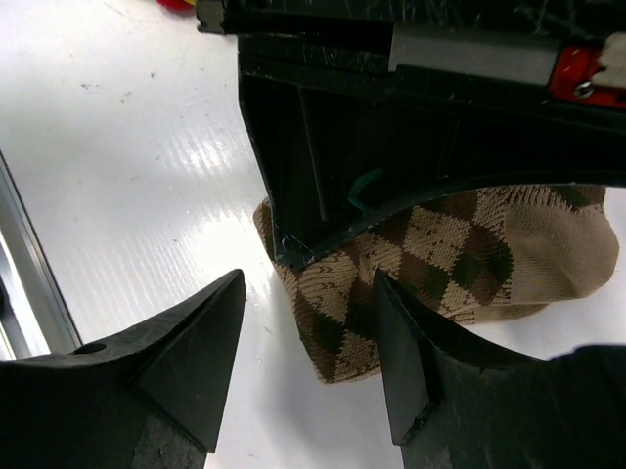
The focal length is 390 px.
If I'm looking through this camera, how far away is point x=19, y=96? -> Approximately 19.8 centimeters.
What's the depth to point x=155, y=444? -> Approximately 7.4 centimeters.
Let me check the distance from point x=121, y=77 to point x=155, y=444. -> Approximately 18.3 centimeters.
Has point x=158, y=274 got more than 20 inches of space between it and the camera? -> No.
